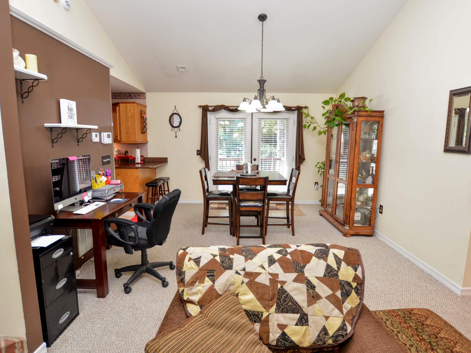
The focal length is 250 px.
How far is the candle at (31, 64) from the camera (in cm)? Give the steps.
Edges: (30, 54), (32, 71)
Real size ≈ 13.8 cm
Size in pixels = √((32 - 30)² + (71 - 54)²) = 17 px
Depth = focal length · real size / size in pixels = 250 · 13.8 / 17 = 202.9 cm
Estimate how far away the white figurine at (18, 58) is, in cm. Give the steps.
Edges: (14, 48), (16, 67)
Real size ≈ 14.1 cm
Size in pixels = √((16 - 14)² + (67 - 48)²) = 19 px
Depth = focal length · real size / size in pixels = 250 · 14.1 / 19 = 185.5 cm
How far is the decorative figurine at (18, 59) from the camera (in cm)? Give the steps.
Edges: (15, 48), (16, 67)
Real size ≈ 14.1 cm
Size in pixels = √((16 - 15)² + (67 - 48)²) = 19 px
Depth = focal length · real size / size in pixels = 250 · 14.1 / 19 = 185.5 cm
